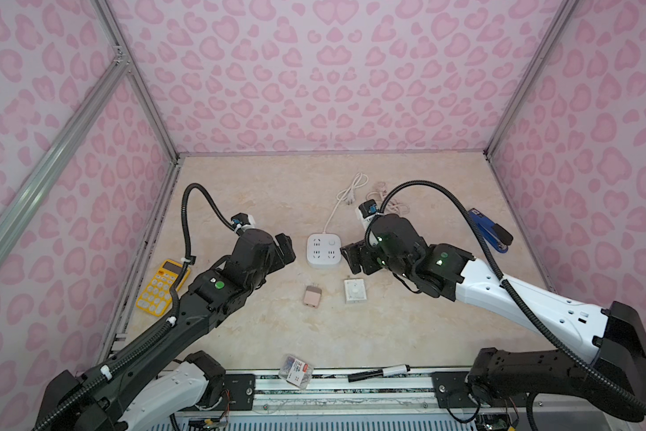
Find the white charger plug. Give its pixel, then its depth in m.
(355, 289), 0.876 m
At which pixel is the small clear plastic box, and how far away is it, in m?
(297, 372), 0.755 m
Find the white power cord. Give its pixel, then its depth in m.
(343, 195), 1.094 m
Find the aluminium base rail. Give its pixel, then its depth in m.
(411, 395), 0.747 m
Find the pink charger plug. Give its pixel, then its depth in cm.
(313, 293), 88.1 cm
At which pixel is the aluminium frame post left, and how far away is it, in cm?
(123, 56), 92.7 cm
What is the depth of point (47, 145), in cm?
70.3
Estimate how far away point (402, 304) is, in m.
0.879
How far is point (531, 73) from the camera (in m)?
0.995
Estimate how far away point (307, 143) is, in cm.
123.7
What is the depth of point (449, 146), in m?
1.253
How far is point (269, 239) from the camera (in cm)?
63.0
